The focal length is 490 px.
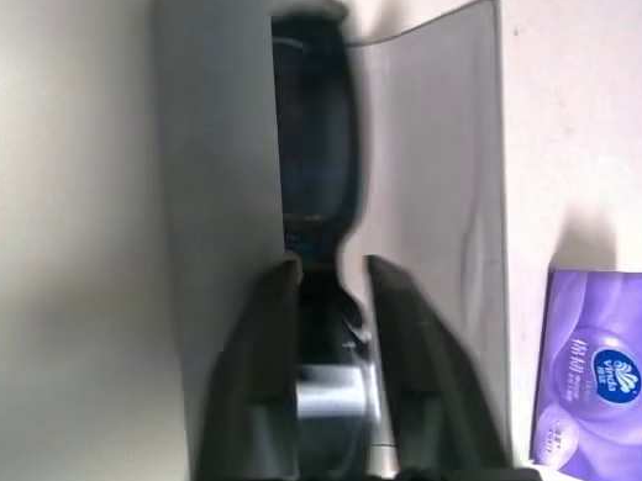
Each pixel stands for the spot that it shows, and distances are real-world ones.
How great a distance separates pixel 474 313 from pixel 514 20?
20.1 centimetres

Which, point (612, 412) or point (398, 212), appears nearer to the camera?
point (398, 212)

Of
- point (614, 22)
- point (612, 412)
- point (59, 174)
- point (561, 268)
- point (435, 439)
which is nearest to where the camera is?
point (435, 439)

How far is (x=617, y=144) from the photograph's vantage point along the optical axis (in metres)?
0.401

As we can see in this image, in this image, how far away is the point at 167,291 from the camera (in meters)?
0.139

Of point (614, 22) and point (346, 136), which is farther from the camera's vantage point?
point (614, 22)

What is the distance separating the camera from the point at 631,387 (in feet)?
0.859

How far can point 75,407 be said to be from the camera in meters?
0.121

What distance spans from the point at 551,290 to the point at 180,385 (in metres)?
0.247

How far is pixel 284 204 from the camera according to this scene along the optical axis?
0.434 ft

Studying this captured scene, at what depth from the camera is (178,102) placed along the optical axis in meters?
0.125

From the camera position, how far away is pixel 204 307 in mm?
123

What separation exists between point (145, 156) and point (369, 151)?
93 millimetres

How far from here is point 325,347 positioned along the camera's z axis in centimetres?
12.3

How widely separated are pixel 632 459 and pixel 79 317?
10.86 inches

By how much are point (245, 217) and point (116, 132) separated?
0.145 feet

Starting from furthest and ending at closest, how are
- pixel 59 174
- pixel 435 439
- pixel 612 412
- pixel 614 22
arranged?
pixel 614 22, pixel 612 412, pixel 59 174, pixel 435 439

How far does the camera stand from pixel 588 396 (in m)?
0.275

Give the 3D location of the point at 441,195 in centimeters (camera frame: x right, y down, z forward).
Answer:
(4.3, -1.6, 17.6)

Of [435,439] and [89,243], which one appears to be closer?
[435,439]

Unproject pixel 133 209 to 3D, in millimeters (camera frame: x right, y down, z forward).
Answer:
(-52, -9, 133)

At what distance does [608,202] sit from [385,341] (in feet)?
1.174

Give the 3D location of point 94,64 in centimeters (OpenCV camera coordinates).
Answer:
(-6.0, -4.7, 12.6)
